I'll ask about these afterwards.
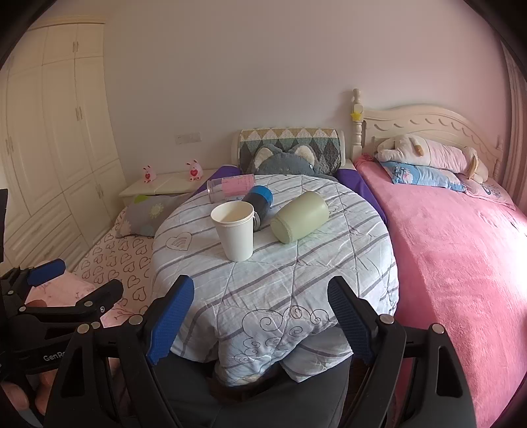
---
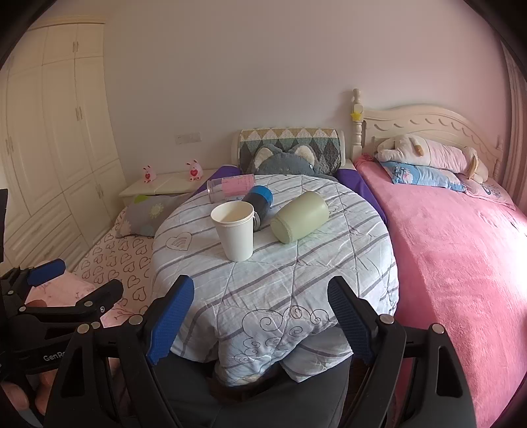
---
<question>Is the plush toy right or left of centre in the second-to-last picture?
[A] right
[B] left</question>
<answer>[A] right</answer>
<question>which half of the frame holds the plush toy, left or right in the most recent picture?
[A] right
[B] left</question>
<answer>[A] right</answer>
